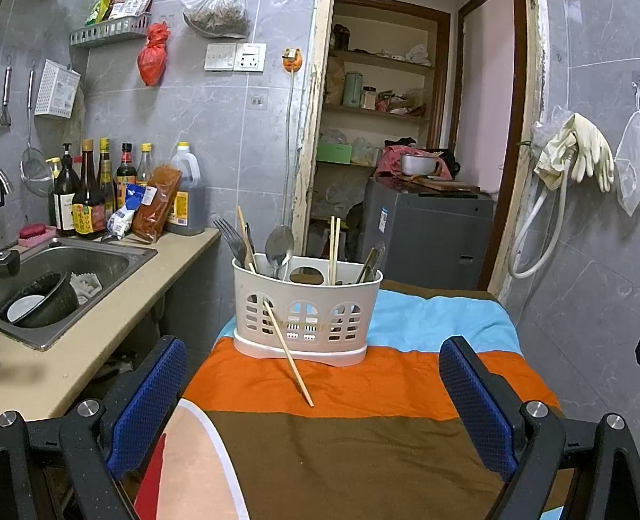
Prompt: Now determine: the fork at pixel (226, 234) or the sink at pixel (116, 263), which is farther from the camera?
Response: the sink

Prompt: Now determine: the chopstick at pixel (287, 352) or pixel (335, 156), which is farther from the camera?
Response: pixel (335, 156)

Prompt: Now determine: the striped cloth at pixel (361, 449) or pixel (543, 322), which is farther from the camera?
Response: pixel (543, 322)

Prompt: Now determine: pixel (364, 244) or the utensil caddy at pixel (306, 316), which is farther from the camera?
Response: pixel (364, 244)

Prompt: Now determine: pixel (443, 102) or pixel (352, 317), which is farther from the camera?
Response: pixel (443, 102)

